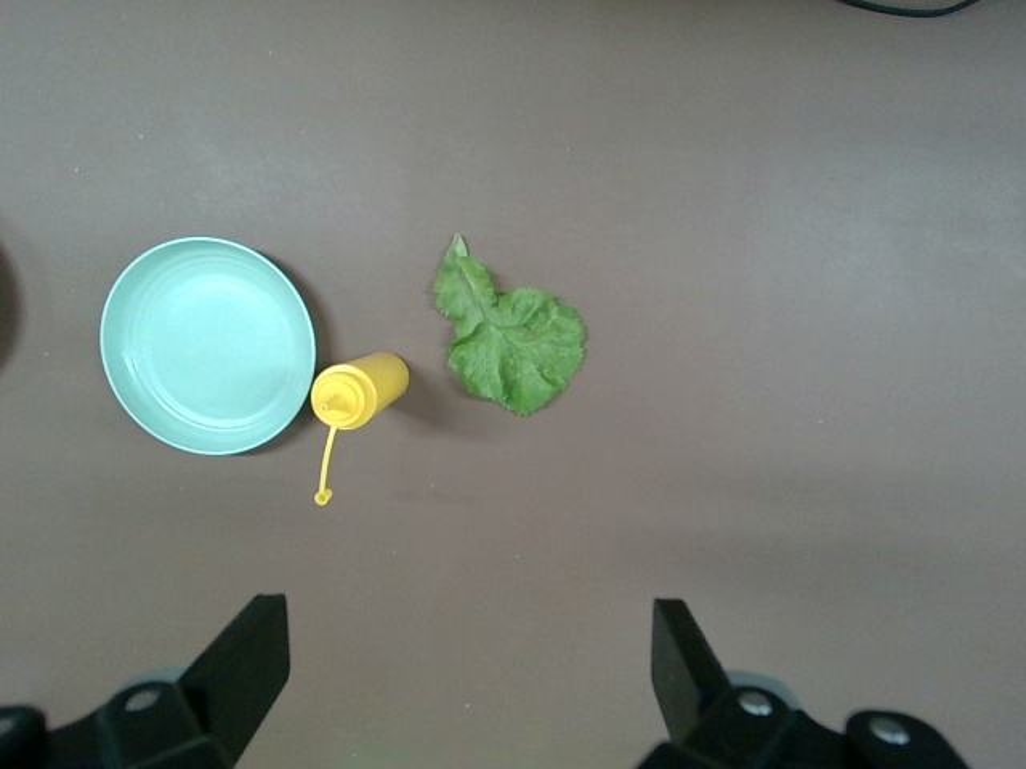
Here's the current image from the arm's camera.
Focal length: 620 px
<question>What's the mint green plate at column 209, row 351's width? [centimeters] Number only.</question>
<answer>19.7</answer>
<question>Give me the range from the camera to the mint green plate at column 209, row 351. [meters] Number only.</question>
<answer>0.579</answer>
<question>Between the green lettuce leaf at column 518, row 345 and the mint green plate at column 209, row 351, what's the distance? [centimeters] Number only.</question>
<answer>29.1</answer>
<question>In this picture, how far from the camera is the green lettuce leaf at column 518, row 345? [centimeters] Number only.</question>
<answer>56.4</answer>
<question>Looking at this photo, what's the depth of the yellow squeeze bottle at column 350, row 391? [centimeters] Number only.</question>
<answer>43.3</answer>
